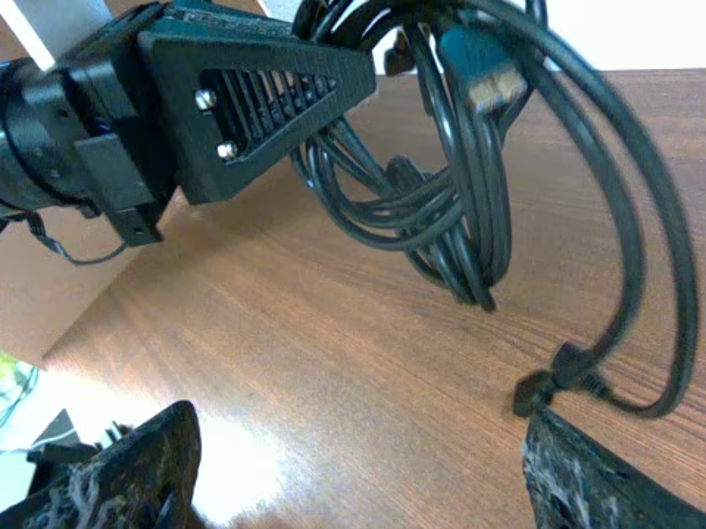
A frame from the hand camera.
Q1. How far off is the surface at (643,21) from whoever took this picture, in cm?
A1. 54.7 cm

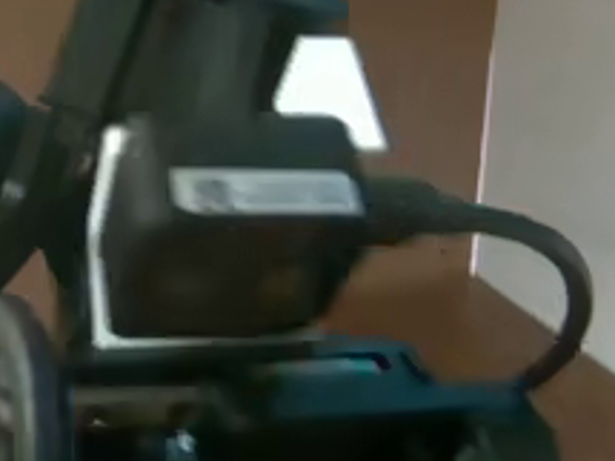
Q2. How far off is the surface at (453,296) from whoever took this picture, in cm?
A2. 114.8 cm

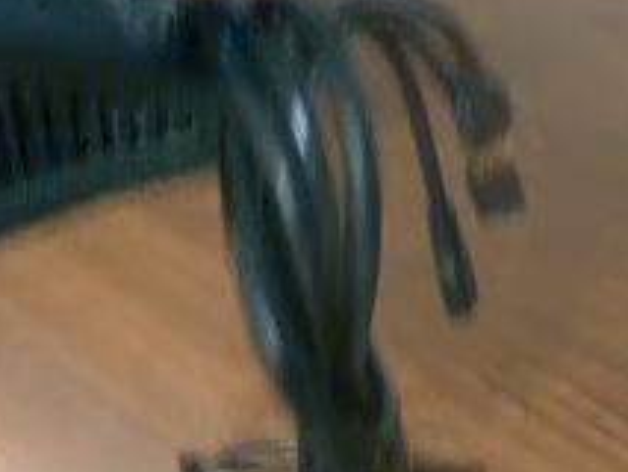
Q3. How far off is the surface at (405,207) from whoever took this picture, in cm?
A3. 54.2 cm

